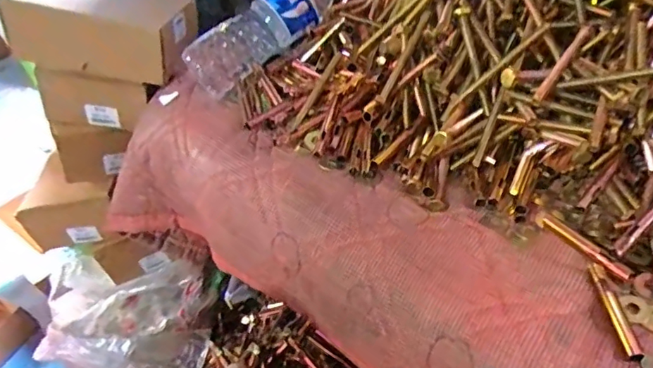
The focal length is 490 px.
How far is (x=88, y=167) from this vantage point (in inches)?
28.18

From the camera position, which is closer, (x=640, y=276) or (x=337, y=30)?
(x=640, y=276)

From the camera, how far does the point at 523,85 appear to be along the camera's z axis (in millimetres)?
423

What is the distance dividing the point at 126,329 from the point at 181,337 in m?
0.08

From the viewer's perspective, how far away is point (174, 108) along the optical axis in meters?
0.60

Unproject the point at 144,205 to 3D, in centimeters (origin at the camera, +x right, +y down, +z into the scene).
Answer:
(-22.8, 2.9, 65.8)

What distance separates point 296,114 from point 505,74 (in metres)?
0.23

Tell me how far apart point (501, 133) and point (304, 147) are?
198 mm

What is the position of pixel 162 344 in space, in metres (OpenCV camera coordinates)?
(-0.250, 0.250, 0.780)

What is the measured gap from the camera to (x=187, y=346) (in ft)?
2.62

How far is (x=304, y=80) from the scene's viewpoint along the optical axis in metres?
0.56

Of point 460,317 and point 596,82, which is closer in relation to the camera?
point 460,317

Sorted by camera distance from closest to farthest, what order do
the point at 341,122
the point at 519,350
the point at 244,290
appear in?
the point at 519,350 → the point at 341,122 → the point at 244,290

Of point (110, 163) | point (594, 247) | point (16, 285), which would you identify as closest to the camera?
point (594, 247)

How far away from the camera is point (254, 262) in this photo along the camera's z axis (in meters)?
0.52

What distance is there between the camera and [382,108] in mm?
501

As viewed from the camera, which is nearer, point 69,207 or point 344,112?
point 344,112

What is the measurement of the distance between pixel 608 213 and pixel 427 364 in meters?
0.21

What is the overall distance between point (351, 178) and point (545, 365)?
0.819 feet

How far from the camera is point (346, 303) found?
0.42m

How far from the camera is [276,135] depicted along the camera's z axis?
530 mm

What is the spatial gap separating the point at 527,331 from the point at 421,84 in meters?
0.28

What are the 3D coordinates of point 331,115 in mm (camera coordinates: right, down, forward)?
(8, -72, 529)
